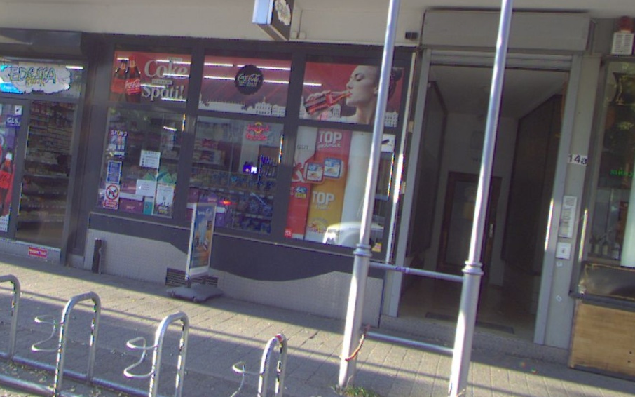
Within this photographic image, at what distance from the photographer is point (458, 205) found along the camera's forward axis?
14200 millimetres

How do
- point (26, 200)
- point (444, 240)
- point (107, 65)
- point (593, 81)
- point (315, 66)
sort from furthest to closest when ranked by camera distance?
point (444, 240), point (26, 200), point (107, 65), point (315, 66), point (593, 81)

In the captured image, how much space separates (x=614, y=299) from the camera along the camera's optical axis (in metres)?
8.00

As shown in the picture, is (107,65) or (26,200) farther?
(26,200)

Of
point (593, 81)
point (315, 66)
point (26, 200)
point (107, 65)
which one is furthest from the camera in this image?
point (26, 200)

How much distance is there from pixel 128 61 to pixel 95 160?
1.43m

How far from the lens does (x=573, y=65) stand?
8.18 meters

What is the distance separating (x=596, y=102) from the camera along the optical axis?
8.16m

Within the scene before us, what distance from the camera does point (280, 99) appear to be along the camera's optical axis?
883cm

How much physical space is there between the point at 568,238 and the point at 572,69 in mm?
1766

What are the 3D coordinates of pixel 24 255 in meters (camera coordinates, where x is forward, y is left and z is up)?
(9.68, 4.33, -0.82)

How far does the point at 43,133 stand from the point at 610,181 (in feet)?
36.1

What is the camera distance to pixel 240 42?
29.6 ft

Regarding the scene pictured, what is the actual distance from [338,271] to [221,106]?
2556mm

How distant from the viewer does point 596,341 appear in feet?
26.3

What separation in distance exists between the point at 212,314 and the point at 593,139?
4540mm

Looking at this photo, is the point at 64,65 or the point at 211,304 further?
the point at 64,65

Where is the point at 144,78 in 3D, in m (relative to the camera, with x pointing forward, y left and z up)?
(9.30, 2.39, 1.59)

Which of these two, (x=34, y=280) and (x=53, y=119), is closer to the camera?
(x=34, y=280)

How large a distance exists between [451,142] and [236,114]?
610 cm

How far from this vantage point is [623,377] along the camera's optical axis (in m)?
7.89

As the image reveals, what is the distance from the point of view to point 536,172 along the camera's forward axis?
11.4 meters

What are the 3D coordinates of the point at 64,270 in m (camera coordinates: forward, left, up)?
(9.19, 3.51, -0.96)
